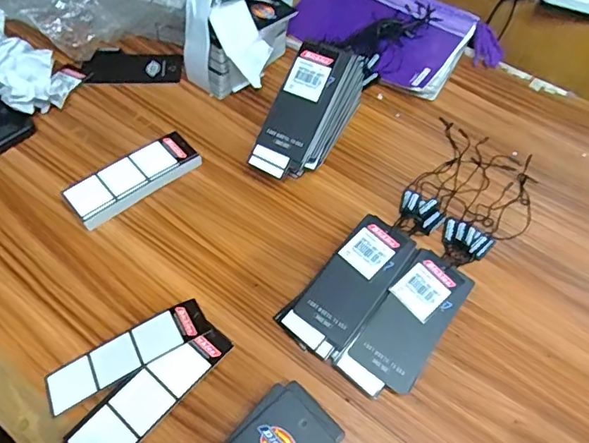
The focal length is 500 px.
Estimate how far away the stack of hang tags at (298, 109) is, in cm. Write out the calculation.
Opposite edges: (341, 48), (278, 179)
Real span ~ 13.6 cm
Span in the image = sqrt((341 - 278)**2 + (179 - 48)**2) = 145 px
Distance = focal length * real span / span in the image = 500 * 13.6 / 145 = 46.9 cm
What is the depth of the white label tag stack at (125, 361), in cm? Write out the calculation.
Opposite edges: (48, 397), (201, 310)
Real span ~ 12.9 cm
Span in the image = sqrt((201 - 48)**2 + (397 - 310)**2) = 176 px
Distance = focal length * real span / span in the image = 500 * 12.9 / 176 = 36.6 cm
